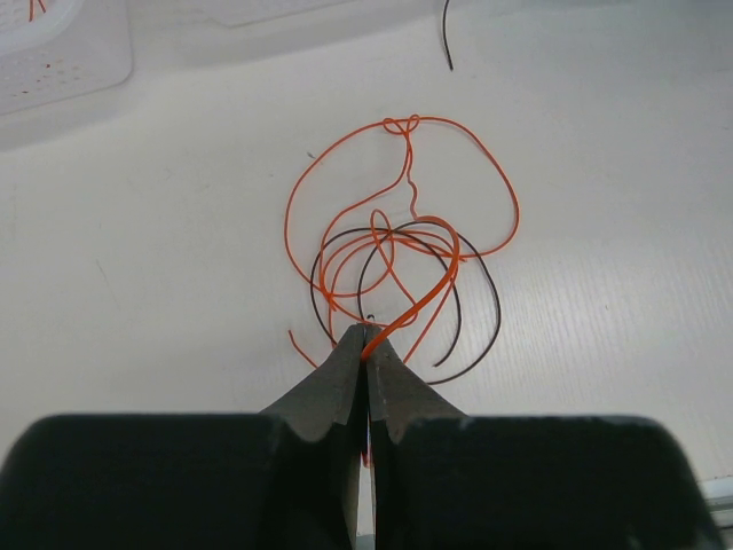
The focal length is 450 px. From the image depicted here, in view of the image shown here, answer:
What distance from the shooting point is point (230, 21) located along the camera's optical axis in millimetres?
357

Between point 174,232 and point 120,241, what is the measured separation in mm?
45

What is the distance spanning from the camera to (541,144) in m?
0.322

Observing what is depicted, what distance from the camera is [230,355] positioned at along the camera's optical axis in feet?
1.075

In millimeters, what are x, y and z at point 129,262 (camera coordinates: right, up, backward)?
(-185, 15, -345)

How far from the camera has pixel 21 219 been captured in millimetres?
359

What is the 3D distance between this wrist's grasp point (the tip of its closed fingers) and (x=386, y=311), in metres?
0.170

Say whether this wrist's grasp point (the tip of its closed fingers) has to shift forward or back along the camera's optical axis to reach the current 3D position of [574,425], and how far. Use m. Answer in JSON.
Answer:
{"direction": "back", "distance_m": 0.117}

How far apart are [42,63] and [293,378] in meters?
0.265

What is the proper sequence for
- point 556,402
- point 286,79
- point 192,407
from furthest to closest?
point 286,79, point 192,407, point 556,402

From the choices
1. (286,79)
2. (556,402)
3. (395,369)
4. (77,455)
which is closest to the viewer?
(77,455)

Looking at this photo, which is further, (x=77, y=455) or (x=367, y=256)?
(x=367, y=256)

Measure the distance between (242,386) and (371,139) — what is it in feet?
0.673

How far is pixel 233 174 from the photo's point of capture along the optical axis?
0.344m

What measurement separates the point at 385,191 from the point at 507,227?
91 mm

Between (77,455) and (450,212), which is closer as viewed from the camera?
(77,455)

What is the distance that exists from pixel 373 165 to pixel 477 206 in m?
0.081

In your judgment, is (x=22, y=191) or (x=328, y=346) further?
(x=22, y=191)

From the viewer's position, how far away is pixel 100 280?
346 mm

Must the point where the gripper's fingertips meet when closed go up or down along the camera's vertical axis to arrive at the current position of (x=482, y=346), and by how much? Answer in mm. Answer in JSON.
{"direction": "down", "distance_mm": 27}

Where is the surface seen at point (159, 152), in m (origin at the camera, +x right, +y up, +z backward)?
(-0.166, 0.102, -0.353)

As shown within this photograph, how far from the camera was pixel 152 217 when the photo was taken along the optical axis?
1.139ft

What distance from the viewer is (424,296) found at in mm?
318

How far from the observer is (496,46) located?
334mm

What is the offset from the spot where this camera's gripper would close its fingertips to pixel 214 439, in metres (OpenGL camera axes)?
(-0.009, 0.006, 0.118)

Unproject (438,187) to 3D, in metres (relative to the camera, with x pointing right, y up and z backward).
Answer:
(0.050, 0.069, -0.326)

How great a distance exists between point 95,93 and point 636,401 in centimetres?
47.0
